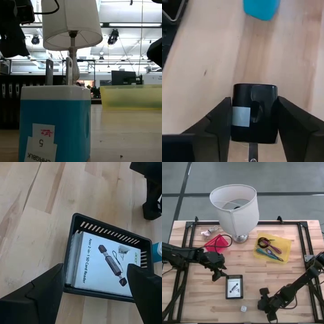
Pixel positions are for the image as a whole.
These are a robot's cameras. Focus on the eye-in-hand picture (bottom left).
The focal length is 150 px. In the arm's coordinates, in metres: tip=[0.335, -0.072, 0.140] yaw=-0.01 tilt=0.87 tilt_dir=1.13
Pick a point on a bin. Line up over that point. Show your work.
Bin: pixel (116, 233)
Where the gripper would land: (52, 288)
Error right in the picture: about 0.087 m
Error up in the picture: about 0.088 m
Picture right, in the arm's axes = (cos(yaw), sin(yaw)) = (cos(-0.01), sin(-0.01)) = (1.000, -0.010)
Picture up, in the arm's axes = (-sin(yaw), cos(yaw)) = (0.010, 1.000)
Move = error right * picture right + error up * picture up = 0.087 * (1.000, -0.010) + 0.088 * (0.010, 1.000) = (0.088, 0.087) m
Goal = tip + move = (0.335, -0.072) + (0.088, 0.087) = (0.423, 0.015) m
Length of the move = sqrt(0.088^2 + 0.087^2) = 0.124 m
Lined up before the move (within 0.02 m)? 0.124 >= 0.02, so no
